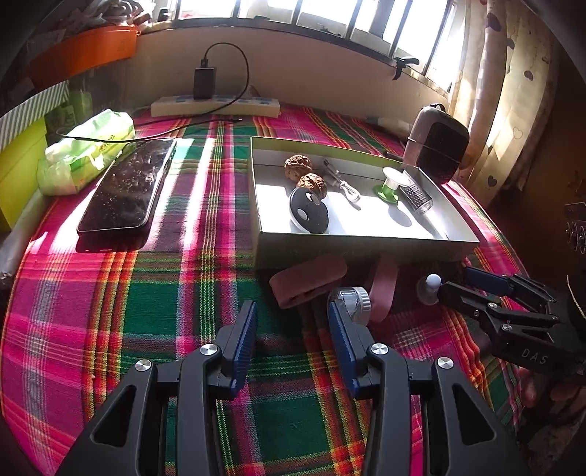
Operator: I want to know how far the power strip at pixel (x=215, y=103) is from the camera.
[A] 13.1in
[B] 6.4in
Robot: A
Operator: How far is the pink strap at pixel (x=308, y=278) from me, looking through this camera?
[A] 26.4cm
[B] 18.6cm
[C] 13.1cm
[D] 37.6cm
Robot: C
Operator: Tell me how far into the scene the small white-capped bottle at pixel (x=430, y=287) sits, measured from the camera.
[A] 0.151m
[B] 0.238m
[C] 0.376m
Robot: A
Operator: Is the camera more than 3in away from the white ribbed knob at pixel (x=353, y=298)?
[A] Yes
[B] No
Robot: A
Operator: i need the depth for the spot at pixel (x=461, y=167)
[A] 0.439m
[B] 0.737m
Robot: A
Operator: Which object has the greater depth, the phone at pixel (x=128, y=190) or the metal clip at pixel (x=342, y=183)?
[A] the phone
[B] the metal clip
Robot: B
